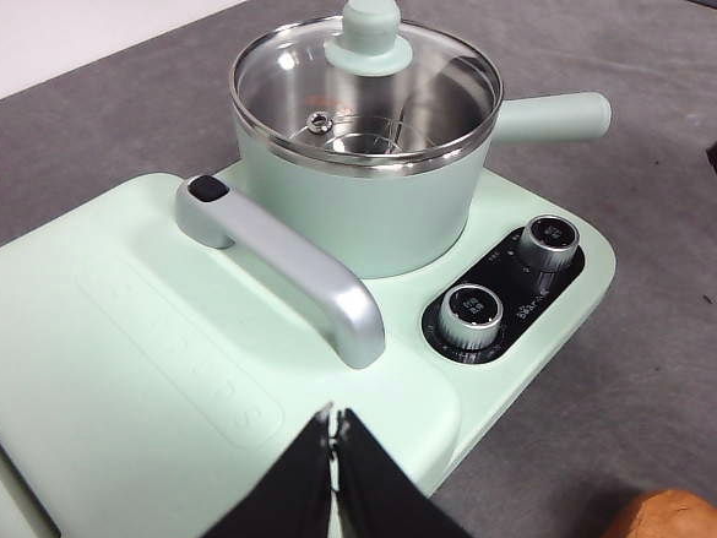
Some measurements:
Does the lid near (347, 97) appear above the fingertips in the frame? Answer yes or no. Yes.
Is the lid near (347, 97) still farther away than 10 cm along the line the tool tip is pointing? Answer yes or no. Yes.
